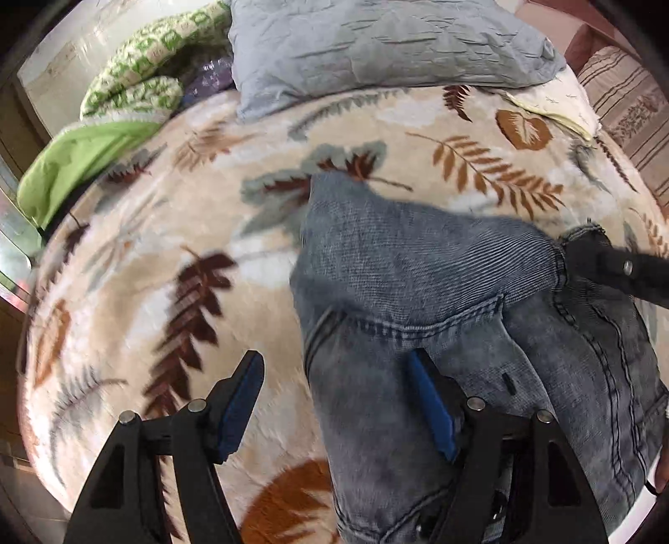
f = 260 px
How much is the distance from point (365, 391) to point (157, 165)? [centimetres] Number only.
44.6
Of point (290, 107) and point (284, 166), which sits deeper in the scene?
point (290, 107)
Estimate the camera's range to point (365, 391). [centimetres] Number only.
10.2
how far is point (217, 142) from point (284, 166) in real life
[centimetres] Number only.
15.6
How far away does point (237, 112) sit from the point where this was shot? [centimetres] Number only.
33.9
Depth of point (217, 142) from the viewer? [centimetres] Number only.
30.1
